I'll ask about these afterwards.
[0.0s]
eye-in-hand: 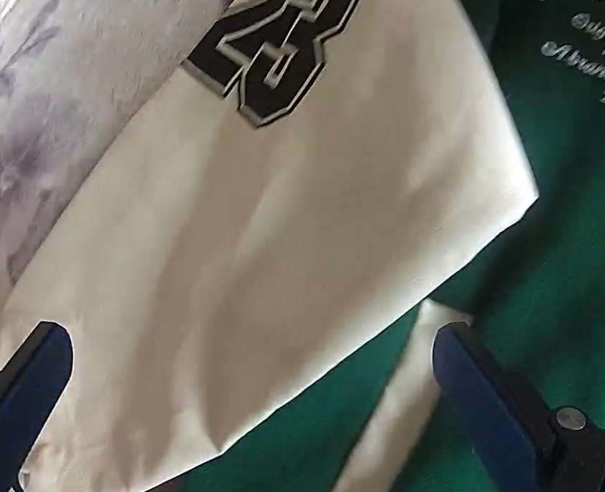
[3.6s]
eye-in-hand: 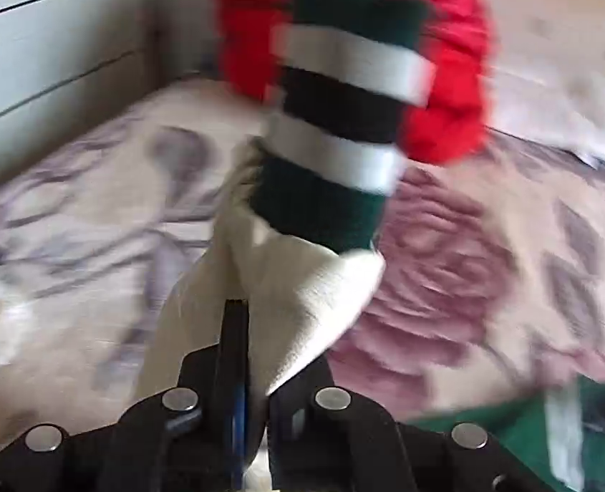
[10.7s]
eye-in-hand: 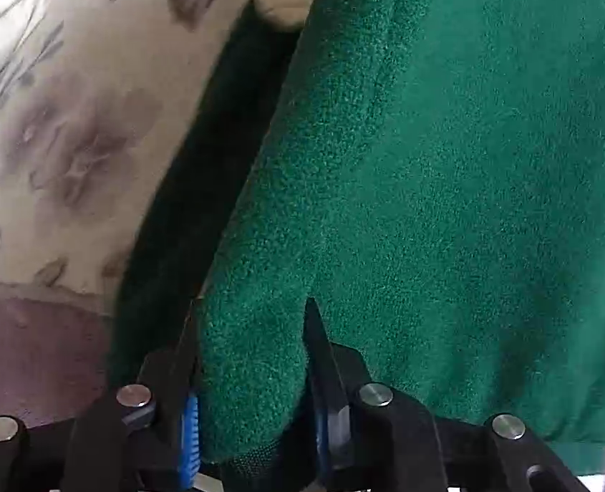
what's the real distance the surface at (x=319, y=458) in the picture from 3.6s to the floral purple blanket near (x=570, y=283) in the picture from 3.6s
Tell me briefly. ~672 millimetres
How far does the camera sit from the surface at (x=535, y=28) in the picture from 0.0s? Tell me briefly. The depth is 168 millimetres.
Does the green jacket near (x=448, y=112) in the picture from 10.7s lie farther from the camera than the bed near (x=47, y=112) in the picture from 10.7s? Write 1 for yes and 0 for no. 0
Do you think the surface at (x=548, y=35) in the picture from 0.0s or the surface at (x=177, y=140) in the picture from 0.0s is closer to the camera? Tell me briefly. The surface at (x=548, y=35) in the picture from 0.0s is closest.
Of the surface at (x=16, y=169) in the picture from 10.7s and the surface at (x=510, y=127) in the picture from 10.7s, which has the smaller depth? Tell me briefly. The surface at (x=510, y=127) in the picture from 10.7s is nearer.
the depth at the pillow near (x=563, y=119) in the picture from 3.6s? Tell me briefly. The pillow near (x=563, y=119) in the picture from 3.6s sits about 904 millimetres away.
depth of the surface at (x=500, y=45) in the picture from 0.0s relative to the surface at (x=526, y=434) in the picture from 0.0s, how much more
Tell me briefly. Roughly 99 millimetres farther from the camera.
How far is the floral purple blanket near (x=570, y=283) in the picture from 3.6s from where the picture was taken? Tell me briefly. It's 599 millimetres away.
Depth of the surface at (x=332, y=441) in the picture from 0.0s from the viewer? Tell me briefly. Somewhere near 168 millimetres.
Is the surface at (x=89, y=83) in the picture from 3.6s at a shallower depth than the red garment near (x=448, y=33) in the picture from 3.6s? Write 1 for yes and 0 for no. 0
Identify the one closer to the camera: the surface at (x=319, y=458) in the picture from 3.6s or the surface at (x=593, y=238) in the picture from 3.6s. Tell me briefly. The surface at (x=319, y=458) in the picture from 3.6s.
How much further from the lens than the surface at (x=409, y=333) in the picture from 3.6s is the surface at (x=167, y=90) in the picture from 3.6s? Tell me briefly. The surface at (x=167, y=90) in the picture from 3.6s is farther by 404 millimetres.
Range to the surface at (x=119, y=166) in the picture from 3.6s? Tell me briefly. Close to 685 millimetres.
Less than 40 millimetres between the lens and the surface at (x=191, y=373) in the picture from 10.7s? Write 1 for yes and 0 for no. 0
